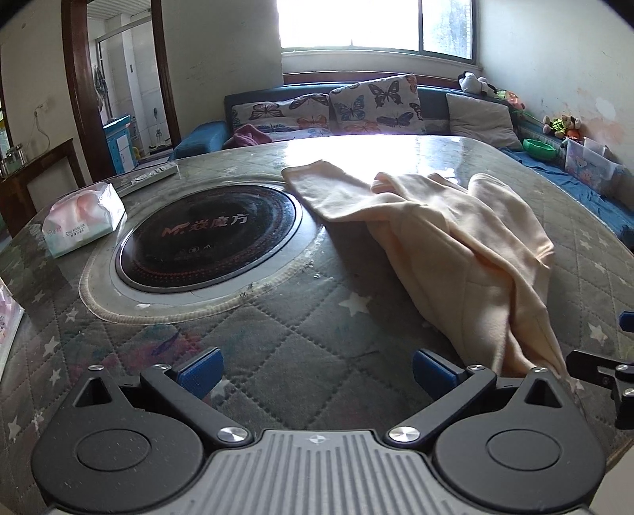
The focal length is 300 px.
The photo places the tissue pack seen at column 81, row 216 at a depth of 30 cm.
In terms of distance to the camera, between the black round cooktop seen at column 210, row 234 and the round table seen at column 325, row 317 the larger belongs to the black round cooktop.
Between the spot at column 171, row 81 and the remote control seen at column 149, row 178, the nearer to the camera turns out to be the remote control seen at column 149, row 178.
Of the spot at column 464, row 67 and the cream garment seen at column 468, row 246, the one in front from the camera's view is the cream garment seen at column 468, row 246.
